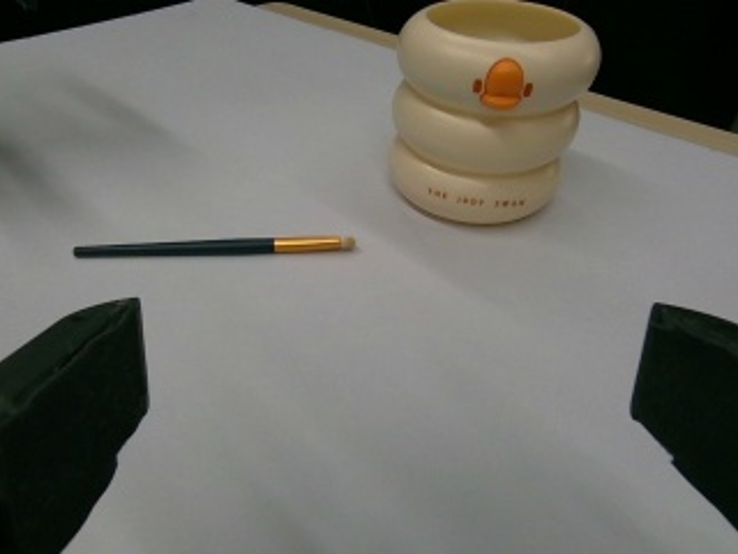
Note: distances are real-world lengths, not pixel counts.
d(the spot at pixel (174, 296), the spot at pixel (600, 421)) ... 20 cm.
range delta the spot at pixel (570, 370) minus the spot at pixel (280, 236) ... -6 cm.
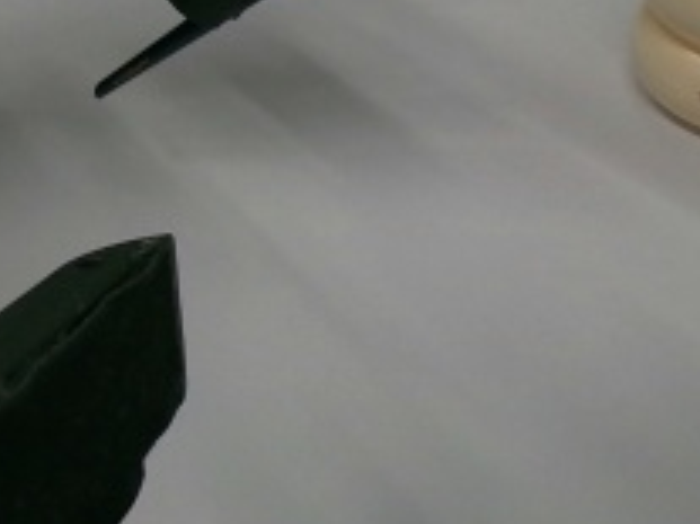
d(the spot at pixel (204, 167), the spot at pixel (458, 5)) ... 15 cm.
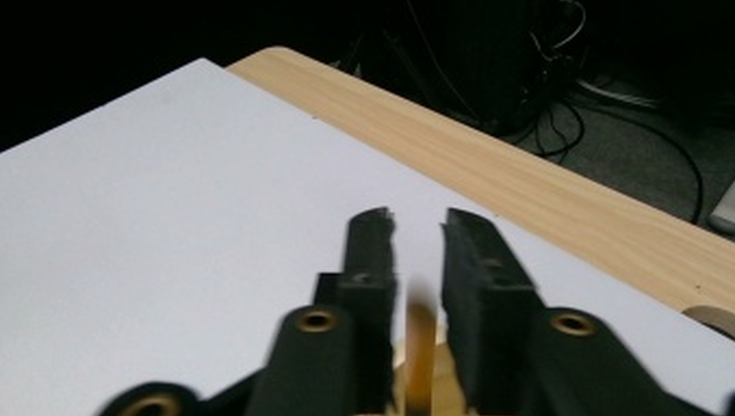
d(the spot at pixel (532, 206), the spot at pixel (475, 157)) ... 7 cm.
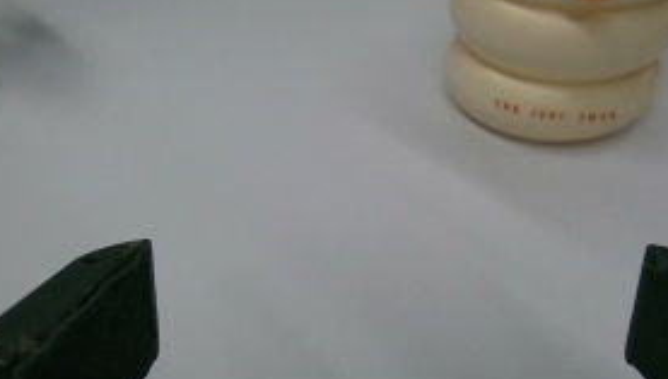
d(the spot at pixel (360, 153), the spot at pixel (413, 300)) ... 9 cm.
